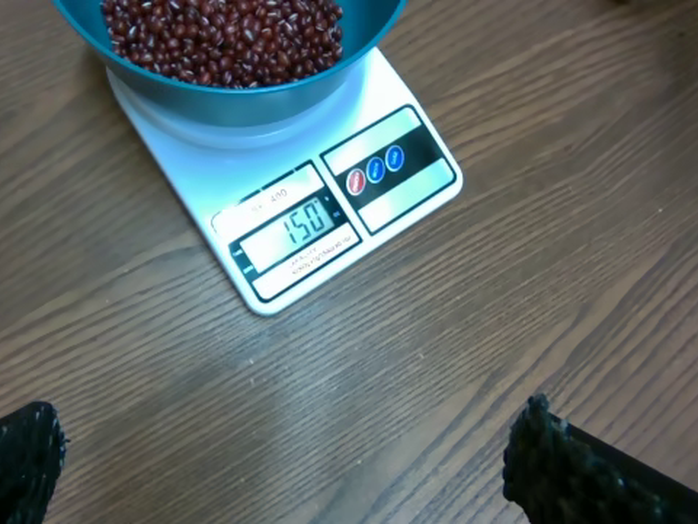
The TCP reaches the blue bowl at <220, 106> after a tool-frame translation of 32 mm left, 43 mm up and 143 mm forward.
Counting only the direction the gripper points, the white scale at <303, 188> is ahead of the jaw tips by 188 mm.
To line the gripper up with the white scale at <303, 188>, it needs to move 5 mm right.
